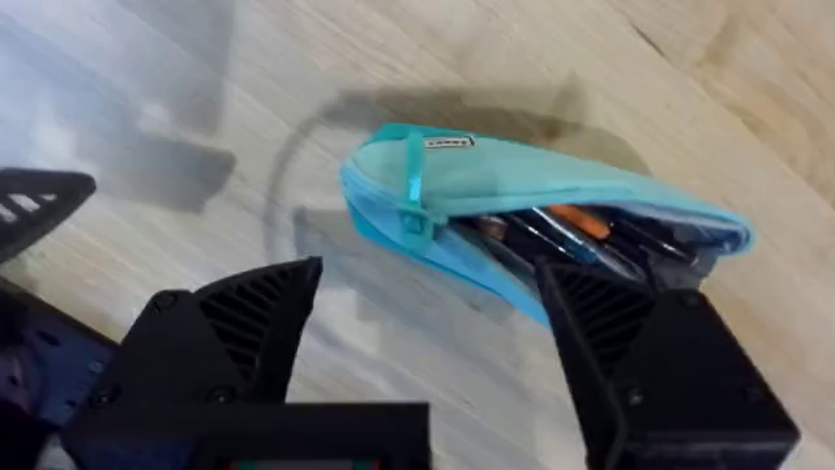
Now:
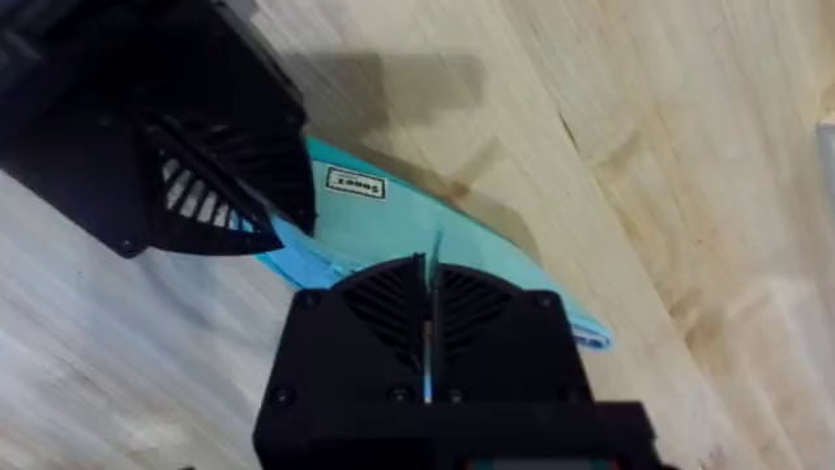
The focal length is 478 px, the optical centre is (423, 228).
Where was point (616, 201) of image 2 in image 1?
[727, 99]
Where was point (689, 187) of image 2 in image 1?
[817, 58]
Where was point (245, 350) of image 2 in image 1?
[391, 330]
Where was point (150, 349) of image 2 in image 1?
[314, 343]
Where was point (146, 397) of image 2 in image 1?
[321, 386]
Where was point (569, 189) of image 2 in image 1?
[668, 101]
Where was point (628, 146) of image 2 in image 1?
[724, 36]
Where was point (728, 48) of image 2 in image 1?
out of view
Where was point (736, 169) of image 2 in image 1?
out of view
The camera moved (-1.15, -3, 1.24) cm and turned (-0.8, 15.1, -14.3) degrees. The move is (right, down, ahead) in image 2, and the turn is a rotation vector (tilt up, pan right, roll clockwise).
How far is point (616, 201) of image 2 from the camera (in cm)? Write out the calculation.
Same point in image 1: (727, 99)
Lens distortion: small
Without the rotation = (727, 99) rotated by (0.8, -15.1, 14.3) degrees = (593, 163)
Shift in y = 163 - 201 = -38 px
Pixels from centre = 163 - 228 = -65 px
Depth = (focal length * move down - pixels from centre * move ahead) / shift = (478 * (-3) - (-65) * 1.24) / (-38) = (-1434 - (-80.6)) / (-38) = -1353.4 / (-38) = 35.6 cm
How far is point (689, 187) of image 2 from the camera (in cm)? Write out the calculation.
Same point in image 1: (817, 58)
Lens distortion: small
Without the rotation = (817, 58) rotated by (0.8, -15.1, 14.3) degrees = (666, 151)
Shift in y = 151 - 187 = -36 px
Pixels from centre = 151 - 228 = -77 px
Depth = (focal length * move down - pixels from centre * move ahead) / shift = (478 * (-3) - (-77) * 1.24) / (-36) = (-1434 - (-95.48)) / (-36) = -1338.52 / (-36) = 37.2 cm
